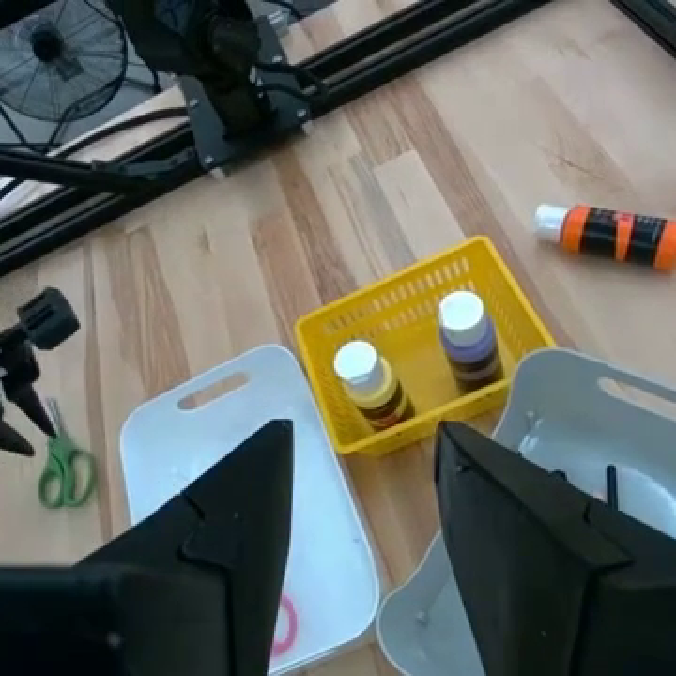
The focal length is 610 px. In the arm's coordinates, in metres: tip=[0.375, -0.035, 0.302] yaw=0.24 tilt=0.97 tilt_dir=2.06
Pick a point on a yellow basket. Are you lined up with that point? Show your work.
Yellow basket: pixel (385, 316)
Spot straight below the gripper: (507, 643)
Gap right in the picture ~ -0.051 m
Gap up in the picture ~ 0.225 m
Picture right, in the arm's axes = (cos(yaw), sin(yaw)) = (cos(0.24), sin(0.24)) = (0.971, 0.238)
Picture up, in the arm's axes = (-sin(yaw), cos(yaw)) = (-0.238, 0.971)
Move = gap right * picture right + gap up * picture up = -0.051 * (0.971, 0.238) + 0.225 * (-0.238, 0.971) = (-0.103, 0.206) m
Target = tip + move = (0.375, -0.035) + (-0.103, 0.206) = (0.272, 0.171) m
Distance to move = sqrt((-0.103)**2 + 0.206**2) = 0.230 m
Lined up (within 0.02 m)? 0.230 >= 0.02, so no
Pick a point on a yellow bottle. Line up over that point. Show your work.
Yellow bottle: pixel (365, 372)
Spot straight below the gripper: (507, 643)
Gap right in the picture ~ -0.051 m
Gap up in the picture ~ 0.137 m
Picture right, in the arm's axes = (cos(yaw), sin(yaw)) = (cos(0.24), sin(0.24)) = (0.971, 0.238)
Picture up, in the arm's axes = (-sin(yaw), cos(yaw)) = (-0.238, 0.971)
Move = gap right * picture right + gap up * picture up = -0.051 * (0.971, 0.238) + 0.137 * (-0.238, 0.971) = (-0.082, 0.121) m
Target = tip + move = (0.375, -0.035) + (-0.082, 0.121) = (0.293, 0.086) m
Distance to move = sqrt((-0.082)**2 + 0.121**2) = 0.146 m
Lined up before the move (within 0.02 m)? 0.146 >= 0.02, so no
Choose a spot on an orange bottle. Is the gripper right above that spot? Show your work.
Orange bottle: pixel (643, 241)
Spot straight below the gripper: (507, 643)
Gap right in the picture ~ 0.134 m
Gap up in the picture ~ 0.243 m
Picture right, in the arm's axes = (cos(yaw), sin(yaw)) = (cos(0.24), sin(0.24)) = (0.971, 0.238)
Picture up, in the arm's axes = (-sin(yaw), cos(yaw)) = (-0.238, 0.971)
Move = gap right * picture right + gap up * picture up = 0.134 * (0.971, 0.238) + 0.243 * (-0.238, 0.971) = (0.072, 0.268) m
Target = tip + move = (0.375, -0.035) + (0.072, 0.268) = (0.447, 0.233) m
Distance to move = sqrt(0.072**2 + 0.268**2) = 0.278 m
Lined up (within 0.02 m)? 0.278 >= 0.02, so no
